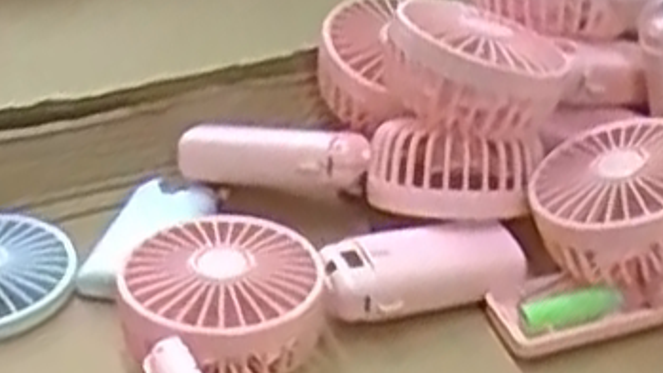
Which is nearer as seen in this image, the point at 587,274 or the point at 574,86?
the point at 587,274

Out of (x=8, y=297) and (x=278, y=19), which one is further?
(x=278, y=19)

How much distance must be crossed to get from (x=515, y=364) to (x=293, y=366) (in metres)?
0.099

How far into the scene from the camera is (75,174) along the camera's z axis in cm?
63.3

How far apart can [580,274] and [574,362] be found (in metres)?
0.041

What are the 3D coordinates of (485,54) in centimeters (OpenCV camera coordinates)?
(7.2, -6.1, 55.4)

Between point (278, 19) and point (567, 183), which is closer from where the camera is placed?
point (567, 183)

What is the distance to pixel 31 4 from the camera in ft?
2.803

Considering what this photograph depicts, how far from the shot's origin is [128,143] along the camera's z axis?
63.7 centimetres

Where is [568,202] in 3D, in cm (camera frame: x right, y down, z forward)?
(10.9, 0.7, 53.9)

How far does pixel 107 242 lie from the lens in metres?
0.604

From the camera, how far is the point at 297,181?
60.6cm

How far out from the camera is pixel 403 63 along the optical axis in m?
0.589

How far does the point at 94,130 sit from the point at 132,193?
37 millimetres

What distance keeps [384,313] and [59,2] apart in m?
0.420

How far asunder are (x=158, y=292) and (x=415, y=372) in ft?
0.391

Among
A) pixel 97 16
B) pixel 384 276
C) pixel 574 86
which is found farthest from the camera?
pixel 97 16

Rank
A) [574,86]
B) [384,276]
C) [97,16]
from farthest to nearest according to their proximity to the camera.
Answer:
[97,16] → [574,86] → [384,276]

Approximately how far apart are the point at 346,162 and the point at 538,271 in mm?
112

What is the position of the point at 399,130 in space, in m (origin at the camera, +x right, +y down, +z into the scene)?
(0.034, -0.028, 0.596)

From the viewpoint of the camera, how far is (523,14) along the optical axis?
0.632 metres

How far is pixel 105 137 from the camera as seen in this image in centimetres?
63.2

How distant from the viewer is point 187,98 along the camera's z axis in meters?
0.646
